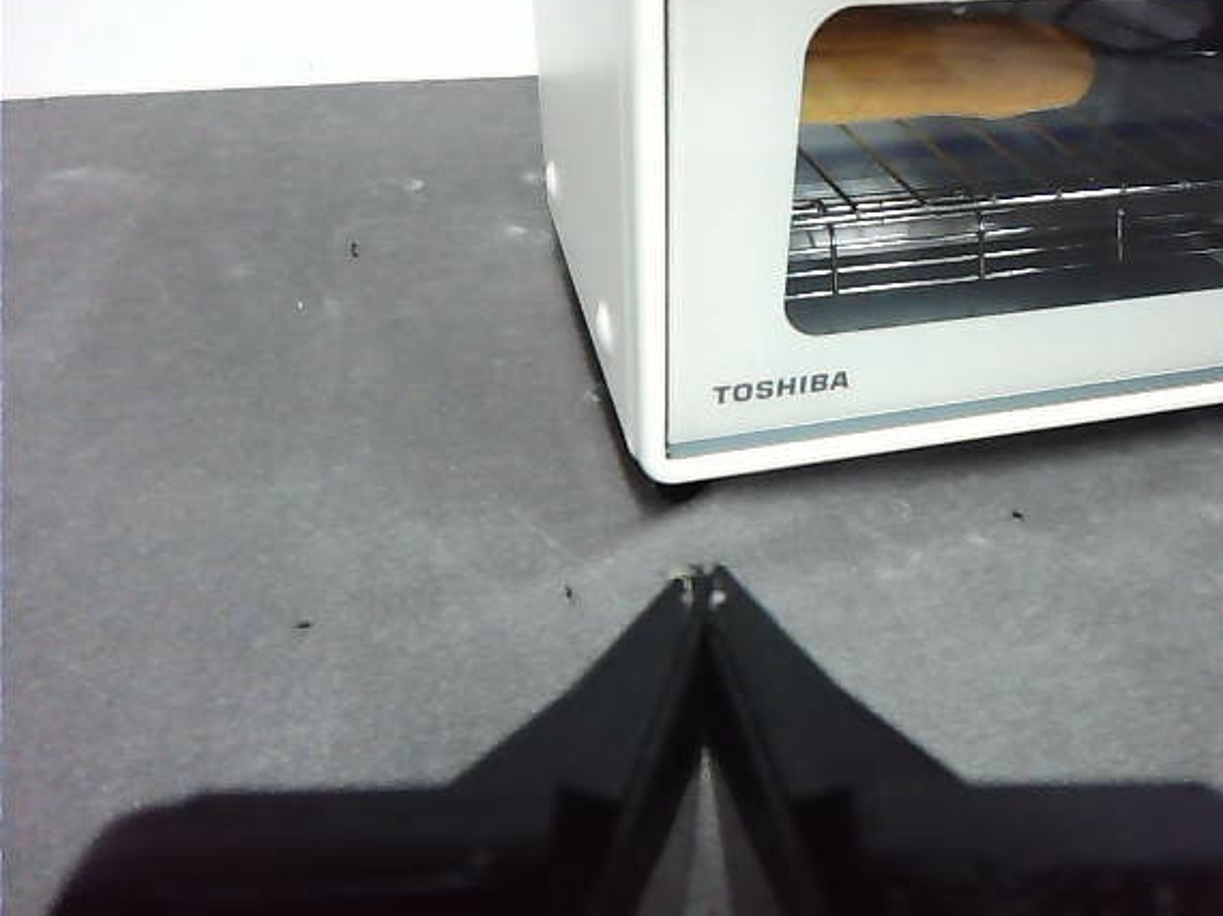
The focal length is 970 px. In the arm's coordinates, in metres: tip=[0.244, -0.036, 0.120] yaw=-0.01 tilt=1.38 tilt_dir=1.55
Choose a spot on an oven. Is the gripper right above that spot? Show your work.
Oven: at (857, 346)
Going straight down, the gripper lands: below the picture
Gap right in the picture ≈ 0.044 m
Gap up in the picture ≈ 0.154 m
Picture right, in the arm's axes = (cos(yaw), sin(yaw)) = (cos(-0.01), sin(-0.01)) = (1.000, -0.010)
Picture up, in the arm's axes = (-sin(yaw), cos(yaw)) = (0.010, 1.000)
Move = gap right · picture right + gap up · picture up = 0.044 · (1.000, -0.010) + 0.154 · (0.010, 1.000) = (0.046, 0.154) m
Goal = tip + move = (0.244, -0.036) + (0.046, 0.154) = (0.290, 0.118) m
Distance to move = √(0.046² + 0.154²) = 0.161 m
Lined up (within 0.02 m)? 0.161 ≥ 0.02, so no
